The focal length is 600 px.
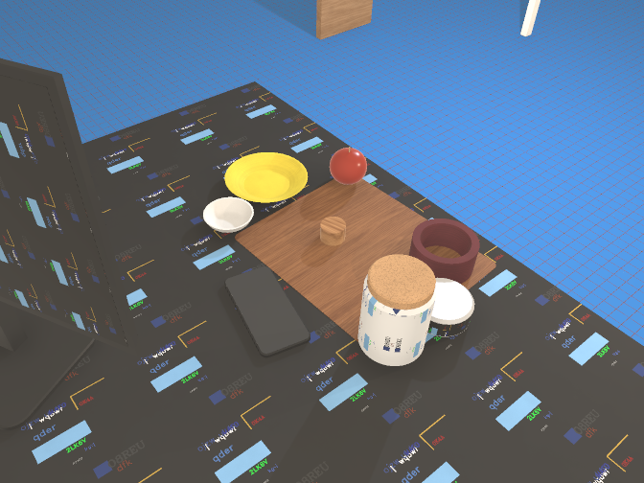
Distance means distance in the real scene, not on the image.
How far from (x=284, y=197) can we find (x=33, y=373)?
464mm

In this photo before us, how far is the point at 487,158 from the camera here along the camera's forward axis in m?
2.574

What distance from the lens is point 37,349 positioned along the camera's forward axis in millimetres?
779

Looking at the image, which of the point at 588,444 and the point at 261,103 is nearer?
the point at 588,444

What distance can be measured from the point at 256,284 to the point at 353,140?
6.092ft

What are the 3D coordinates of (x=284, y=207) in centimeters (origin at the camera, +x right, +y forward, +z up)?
(-6.4, 101.8, 5.8)

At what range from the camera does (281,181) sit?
1.064 meters

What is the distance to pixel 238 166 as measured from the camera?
42.24 inches

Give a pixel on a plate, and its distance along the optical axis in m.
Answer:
(265,177), 1.071 m

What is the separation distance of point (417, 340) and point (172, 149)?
24.80 inches

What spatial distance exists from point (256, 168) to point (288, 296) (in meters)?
0.310

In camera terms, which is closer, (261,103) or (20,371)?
(20,371)

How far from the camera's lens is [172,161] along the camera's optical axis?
43.55 inches

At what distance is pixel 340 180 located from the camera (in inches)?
41.10

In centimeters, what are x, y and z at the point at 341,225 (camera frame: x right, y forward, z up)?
(3.1, 94.8, 2.5)

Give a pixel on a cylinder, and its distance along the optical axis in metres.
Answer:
(333, 231), 0.937 metres

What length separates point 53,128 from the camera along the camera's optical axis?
0.436 meters

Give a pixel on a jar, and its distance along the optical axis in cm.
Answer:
[396,310], 71.4 cm

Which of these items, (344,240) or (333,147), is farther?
(333,147)

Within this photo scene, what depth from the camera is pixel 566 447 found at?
0.715m
